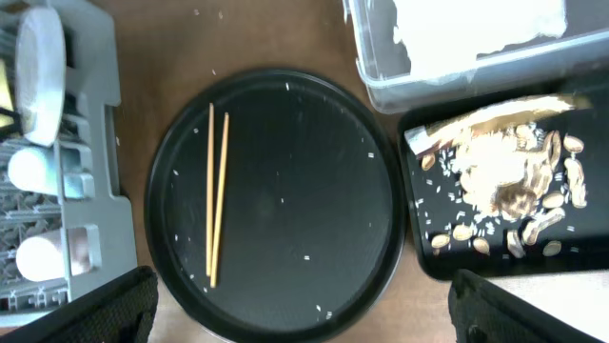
Tell me how far the end effector's fingertips are from the black tray at (x=584, y=252). [cm] Return JSON.
Answer: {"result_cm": 36.3}
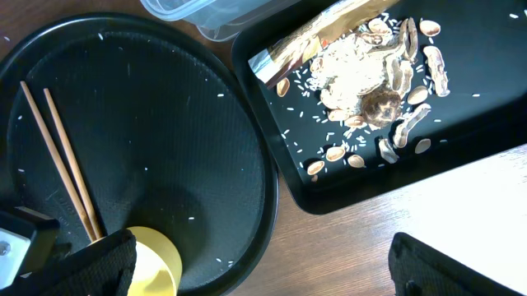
Tell me how far the end effector's fingertips are from the black tray at (x=176, y=164). [cm] Return JSON.
Answer: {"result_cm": 23.6}
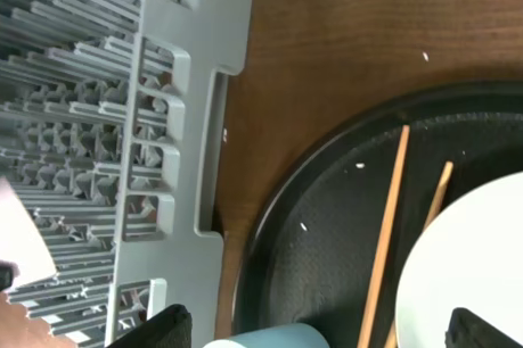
Tell me how far the end effector's fingertips are from the black tray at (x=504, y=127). [cm] Return JSON.
Answer: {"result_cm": 19.2}
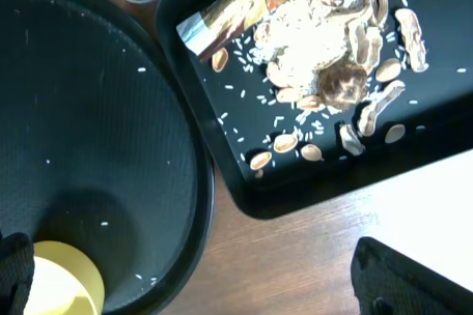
Tell me how far the end effector's fingertips are from the black tray at (x=467, y=2). [cm] Return JSON.
Answer: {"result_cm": 27.9}
